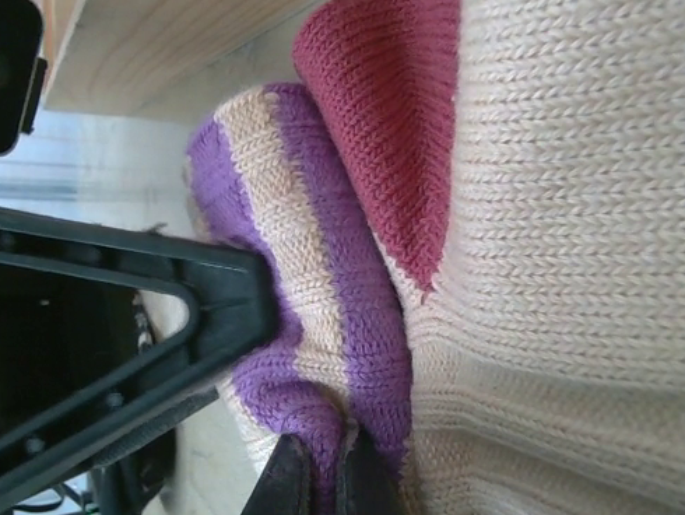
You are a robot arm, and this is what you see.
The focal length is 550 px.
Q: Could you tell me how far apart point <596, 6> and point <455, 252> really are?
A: roughly 3.3 centimeters
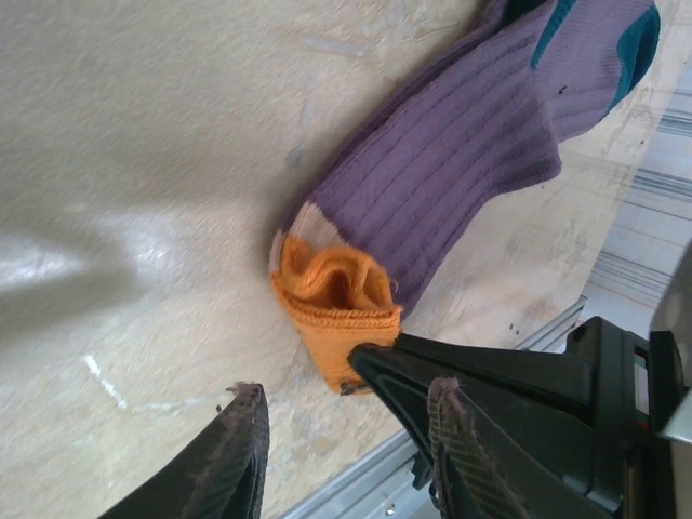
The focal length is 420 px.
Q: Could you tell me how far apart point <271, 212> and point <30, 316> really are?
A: roughly 6.4 centimeters
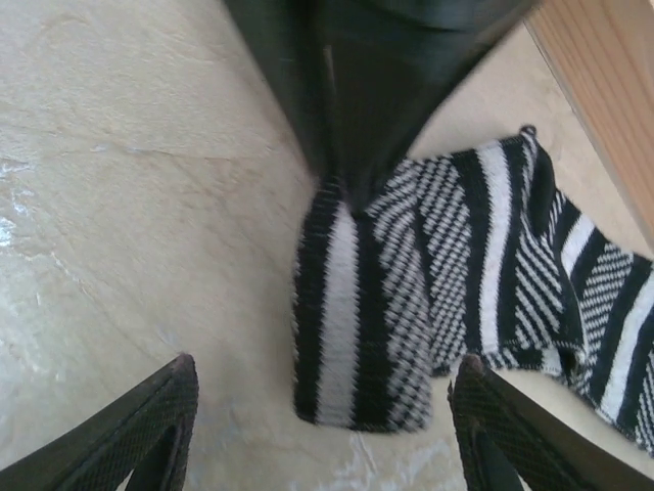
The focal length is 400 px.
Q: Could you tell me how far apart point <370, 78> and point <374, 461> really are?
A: roughly 12.7 centimeters
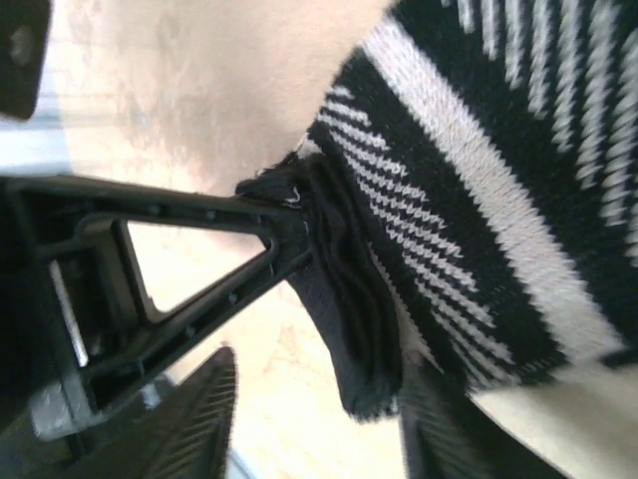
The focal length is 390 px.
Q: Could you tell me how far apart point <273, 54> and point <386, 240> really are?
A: roughly 8.0 centimeters
